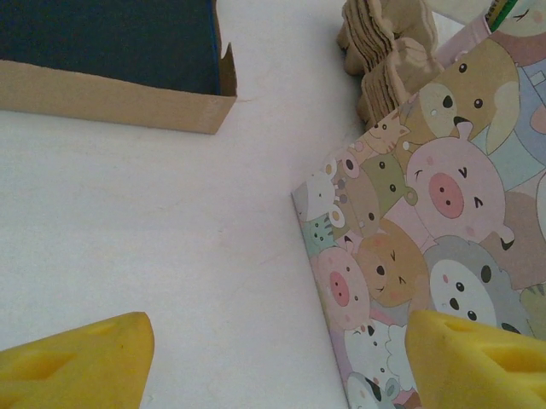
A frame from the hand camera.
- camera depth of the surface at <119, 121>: 27.2 cm.
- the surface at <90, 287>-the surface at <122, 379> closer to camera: The surface at <122, 379>.
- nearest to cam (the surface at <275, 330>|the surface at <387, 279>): The surface at <387, 279>.
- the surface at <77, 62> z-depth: 26.3 cm.
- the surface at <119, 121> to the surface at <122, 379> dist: 24.0 cm.
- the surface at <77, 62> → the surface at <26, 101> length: 5.2 cm.
